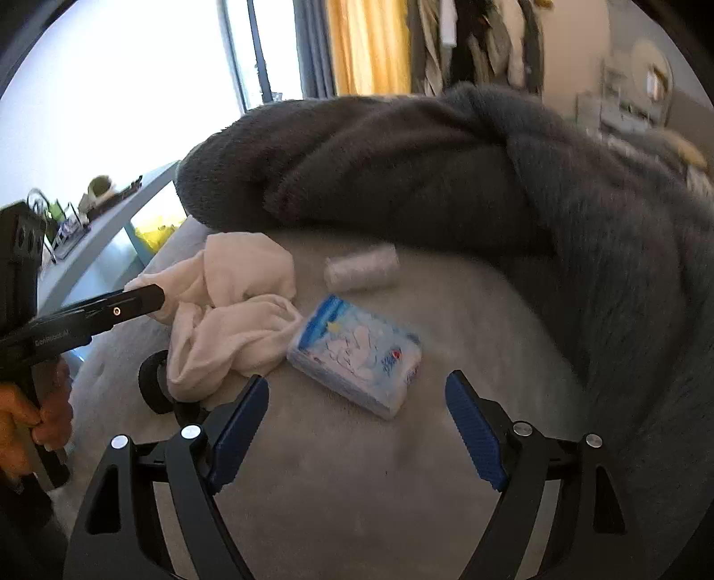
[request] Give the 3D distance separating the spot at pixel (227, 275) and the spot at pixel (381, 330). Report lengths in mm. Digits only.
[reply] 125
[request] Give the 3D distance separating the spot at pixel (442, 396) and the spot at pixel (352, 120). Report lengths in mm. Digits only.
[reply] 259
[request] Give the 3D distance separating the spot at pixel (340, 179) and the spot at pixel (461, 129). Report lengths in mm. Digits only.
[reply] 126
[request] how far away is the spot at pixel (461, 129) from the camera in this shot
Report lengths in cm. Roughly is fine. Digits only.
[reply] 20
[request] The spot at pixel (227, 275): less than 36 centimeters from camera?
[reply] yes
